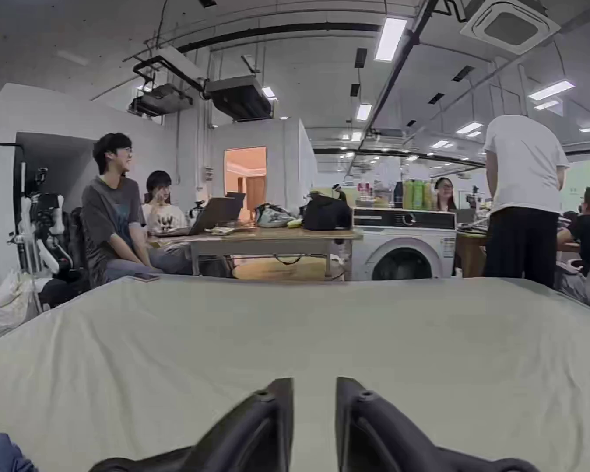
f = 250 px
* **distant one of the point at (x=212, y=221), the point at (x=368, y=198):** The point at (x=368, y=198).
* **the point at (x=486, y=240)-the point at (x=459, y=75) closer to camera:** The point at (x=486, y=240).
* **Euclidean distance the point at (x=486, y=240) to the point at (x=368, y=198):** 0.73 meters.
* **the point at (x=240, y=61) depth estimate:** 5.75 meters.
* **the point at (x=100, y=200) depth from viewpoint:** 1.16 meters.
* **the point at (x=314, y=218) depth (from camera):** 1.21 meters.
